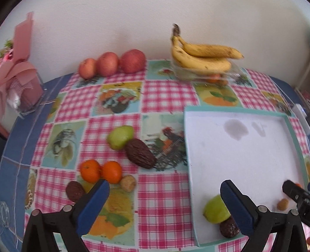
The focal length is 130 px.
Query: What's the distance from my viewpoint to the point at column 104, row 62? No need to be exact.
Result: Maybe 34 centimetres.
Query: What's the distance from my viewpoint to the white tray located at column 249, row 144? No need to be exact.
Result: Maybe 22 centimetres.
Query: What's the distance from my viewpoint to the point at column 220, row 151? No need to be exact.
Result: Maybe 21 centimetres.
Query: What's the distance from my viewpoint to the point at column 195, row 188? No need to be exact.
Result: Maybe 18 centimetres.
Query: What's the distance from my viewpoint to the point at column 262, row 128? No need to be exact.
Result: Maybe 23 centimetres.
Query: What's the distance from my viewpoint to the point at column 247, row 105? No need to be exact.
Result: Maybe 28 centimetres.
